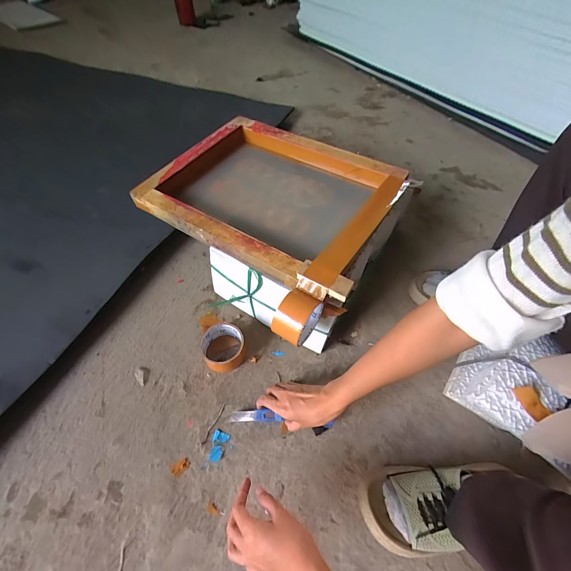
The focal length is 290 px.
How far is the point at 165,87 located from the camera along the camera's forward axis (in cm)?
122.4

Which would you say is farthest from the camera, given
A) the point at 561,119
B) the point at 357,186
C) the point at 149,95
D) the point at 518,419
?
the point at 149,95

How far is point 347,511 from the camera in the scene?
1.440 feet

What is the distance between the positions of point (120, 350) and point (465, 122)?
1.341 m

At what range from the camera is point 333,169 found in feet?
2.209

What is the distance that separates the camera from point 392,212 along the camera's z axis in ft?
1.939

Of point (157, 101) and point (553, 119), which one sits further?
point (157, 101)

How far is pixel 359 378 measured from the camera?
1.249 ft

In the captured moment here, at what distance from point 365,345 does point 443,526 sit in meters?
0.293

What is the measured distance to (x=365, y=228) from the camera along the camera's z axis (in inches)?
20.82

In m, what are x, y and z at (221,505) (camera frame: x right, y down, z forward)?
(-0.098, 0.336, 0.449)

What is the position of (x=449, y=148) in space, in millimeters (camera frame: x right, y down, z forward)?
(555, -462, 991)

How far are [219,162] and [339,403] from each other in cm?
59.4

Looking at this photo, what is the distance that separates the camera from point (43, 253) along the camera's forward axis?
715 mm

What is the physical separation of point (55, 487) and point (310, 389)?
0.421 metres

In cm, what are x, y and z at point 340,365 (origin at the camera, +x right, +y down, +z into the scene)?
(10.6, 15.5, 57.1)

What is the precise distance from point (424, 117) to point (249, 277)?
3.381 ft

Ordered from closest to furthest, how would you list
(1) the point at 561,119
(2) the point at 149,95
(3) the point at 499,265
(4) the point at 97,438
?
(3) the point at 499,265 < (4) the point at 97,438 < (1) the point at 561,119 < (2) the point at 149,95

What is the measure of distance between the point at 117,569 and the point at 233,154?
2.603 feet

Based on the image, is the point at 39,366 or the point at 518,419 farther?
the point at 39,366

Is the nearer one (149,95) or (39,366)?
(39,366)

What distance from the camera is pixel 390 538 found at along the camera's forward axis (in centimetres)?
39.7

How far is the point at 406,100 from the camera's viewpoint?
124.6 centimetres
